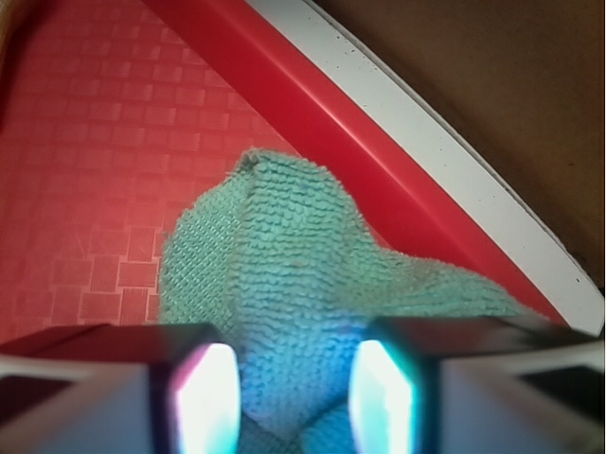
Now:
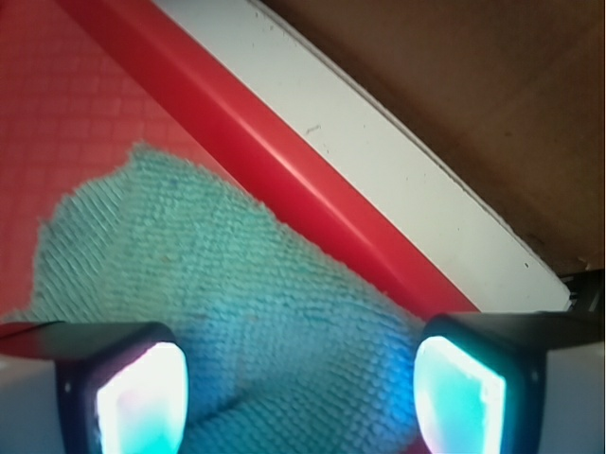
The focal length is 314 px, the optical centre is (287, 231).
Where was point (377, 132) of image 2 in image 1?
[451, 155]
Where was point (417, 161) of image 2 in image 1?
[486, 183]
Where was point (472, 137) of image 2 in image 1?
[539, 164]
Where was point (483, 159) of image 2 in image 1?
[546, 184]
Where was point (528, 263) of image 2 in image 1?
[579, 278]
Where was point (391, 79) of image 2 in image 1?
[466, 107]
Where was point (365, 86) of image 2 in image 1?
[439, 111]
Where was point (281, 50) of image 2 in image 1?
[363, 72]
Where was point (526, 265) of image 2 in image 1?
[578, 280]
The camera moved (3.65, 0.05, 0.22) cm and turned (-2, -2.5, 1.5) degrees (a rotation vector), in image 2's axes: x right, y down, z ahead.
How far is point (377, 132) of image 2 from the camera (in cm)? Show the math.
Same point in image 1: (451, 155)
Lens distortion: small
With the camera's turn undone = (451, 155) rotated by (2, 2.5, -1.5) degrees = (468, 137)
Disparity in x = 468 − 377 = 91 px
Pixels from centre = 468 − 287 = 181 px
Depth = (focal length × move right − pixels from centre × move ahead) ÷ disparity = (314 × 3.65 − 181 × 0.22) ÷ 91 = (1146.1 − 39.82) ÷ 91 = 1106.28 ÷ 91 = 12.2 cm
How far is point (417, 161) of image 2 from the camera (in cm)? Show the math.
Same point in image 1: (486, 183)
Lens distortion: too large to triangulate
Estimated depth ≈ 11.6 cm
